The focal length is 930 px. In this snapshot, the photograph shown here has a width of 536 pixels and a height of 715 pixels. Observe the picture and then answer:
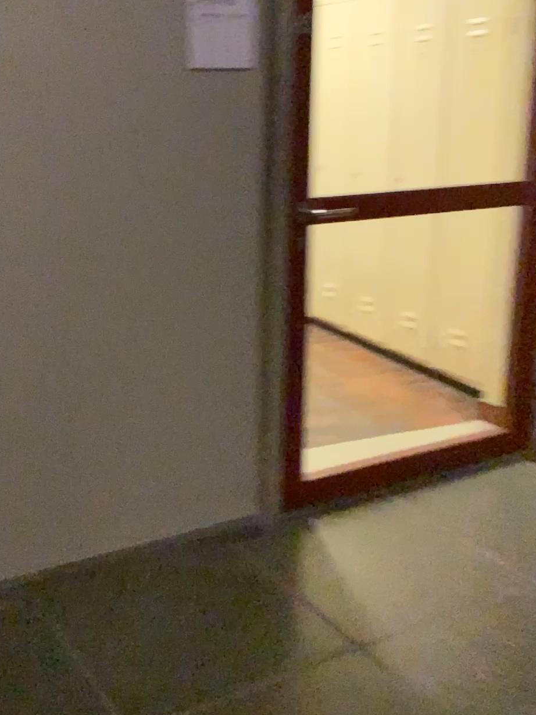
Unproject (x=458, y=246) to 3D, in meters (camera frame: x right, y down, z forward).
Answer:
(0.90, -0.53, 4.46)

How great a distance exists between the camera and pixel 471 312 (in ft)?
14.5

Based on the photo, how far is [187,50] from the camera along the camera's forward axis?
8.44 ft

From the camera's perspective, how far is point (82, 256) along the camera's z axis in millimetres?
2568

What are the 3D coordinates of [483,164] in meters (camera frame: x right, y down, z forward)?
(0.96, -0.86, 4.18)

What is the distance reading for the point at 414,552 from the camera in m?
3.03

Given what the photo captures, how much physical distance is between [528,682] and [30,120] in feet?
6.27

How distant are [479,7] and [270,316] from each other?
2036mm

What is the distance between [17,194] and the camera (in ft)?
7.94

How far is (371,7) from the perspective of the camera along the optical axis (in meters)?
4.73

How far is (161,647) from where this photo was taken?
249 cm

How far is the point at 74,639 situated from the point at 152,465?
584 millimetres

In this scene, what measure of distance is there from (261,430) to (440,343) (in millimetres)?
1857

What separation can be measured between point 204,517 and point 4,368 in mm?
868

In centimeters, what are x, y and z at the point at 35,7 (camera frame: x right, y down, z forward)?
(-60, -90, 231)

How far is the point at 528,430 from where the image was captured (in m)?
3.86

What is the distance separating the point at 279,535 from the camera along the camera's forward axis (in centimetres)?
311

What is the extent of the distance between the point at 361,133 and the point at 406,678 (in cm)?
321
